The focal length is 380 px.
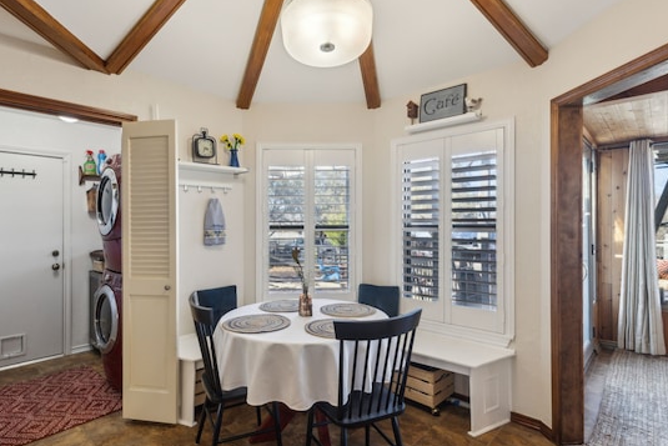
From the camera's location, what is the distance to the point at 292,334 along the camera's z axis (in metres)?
2.06

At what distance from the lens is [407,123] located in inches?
130

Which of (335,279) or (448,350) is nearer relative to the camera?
(448,350)

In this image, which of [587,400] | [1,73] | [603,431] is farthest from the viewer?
[587,400]

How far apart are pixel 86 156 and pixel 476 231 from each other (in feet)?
12.8

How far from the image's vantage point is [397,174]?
11.0ft

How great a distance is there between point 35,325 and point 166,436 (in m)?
2.32

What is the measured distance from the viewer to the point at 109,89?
2639 millimetres

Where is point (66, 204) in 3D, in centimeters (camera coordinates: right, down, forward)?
(-281, -20, 380)

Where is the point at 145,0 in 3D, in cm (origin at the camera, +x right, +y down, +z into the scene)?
(-114, -134, 221)

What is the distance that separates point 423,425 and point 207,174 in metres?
2.53

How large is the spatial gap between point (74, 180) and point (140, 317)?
2.24 meters

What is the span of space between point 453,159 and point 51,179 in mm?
3893

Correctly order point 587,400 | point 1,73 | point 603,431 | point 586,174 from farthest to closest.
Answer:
1. point 586,174
2. point 587,400
3. point 603,431
4. point 1,73

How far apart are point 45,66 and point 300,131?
193 centimetres

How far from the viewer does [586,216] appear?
386 centimetres

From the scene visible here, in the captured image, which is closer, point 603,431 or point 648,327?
point 603,431

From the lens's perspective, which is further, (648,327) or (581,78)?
(648,327)

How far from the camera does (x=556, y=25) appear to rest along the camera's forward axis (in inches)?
91.6

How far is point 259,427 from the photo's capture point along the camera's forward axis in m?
2.47

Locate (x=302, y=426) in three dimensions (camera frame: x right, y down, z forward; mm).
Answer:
(-218, 1386, 2575)

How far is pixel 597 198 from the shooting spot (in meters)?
4.58

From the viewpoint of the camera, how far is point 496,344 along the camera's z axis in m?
2.83
